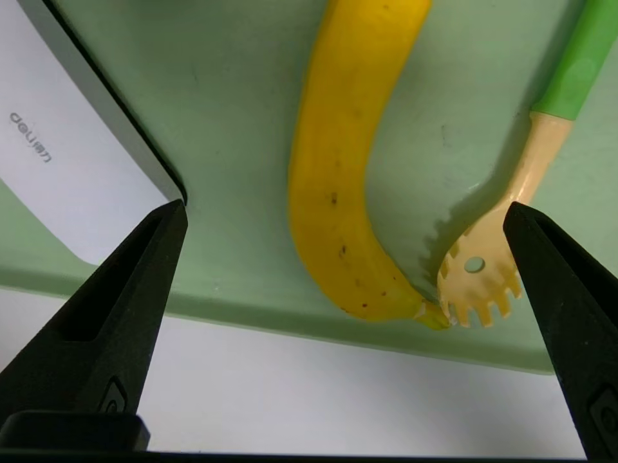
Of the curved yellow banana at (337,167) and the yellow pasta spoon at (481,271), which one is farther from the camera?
the yellow pasta spoon
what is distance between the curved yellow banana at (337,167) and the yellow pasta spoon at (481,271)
91 mm
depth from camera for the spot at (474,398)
242 mm
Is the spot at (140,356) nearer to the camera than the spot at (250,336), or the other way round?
the spot at (140,356)
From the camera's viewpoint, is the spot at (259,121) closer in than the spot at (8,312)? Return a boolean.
true
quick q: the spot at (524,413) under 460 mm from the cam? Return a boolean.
true
